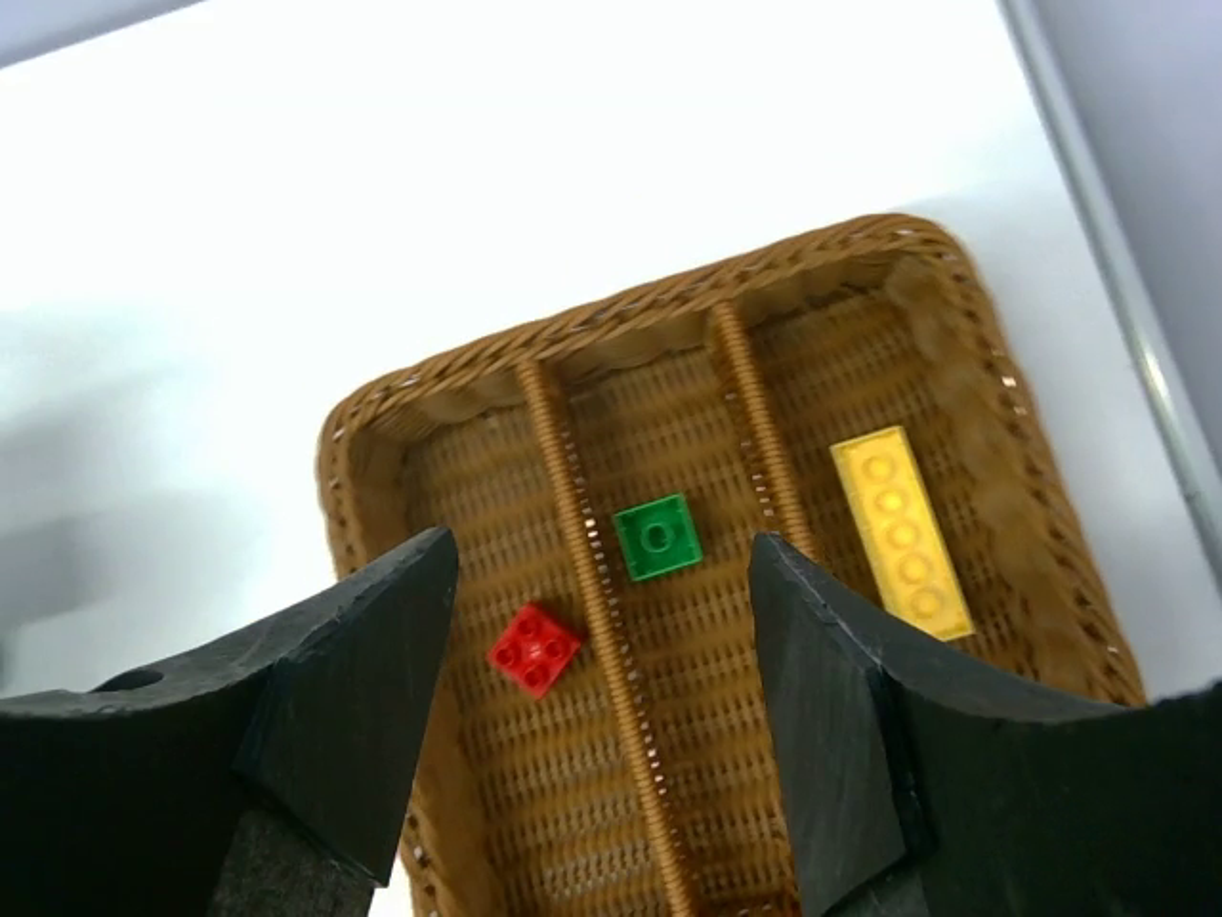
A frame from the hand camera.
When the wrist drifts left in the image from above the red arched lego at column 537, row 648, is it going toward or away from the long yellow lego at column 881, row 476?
away from
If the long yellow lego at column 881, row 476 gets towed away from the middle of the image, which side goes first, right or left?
right
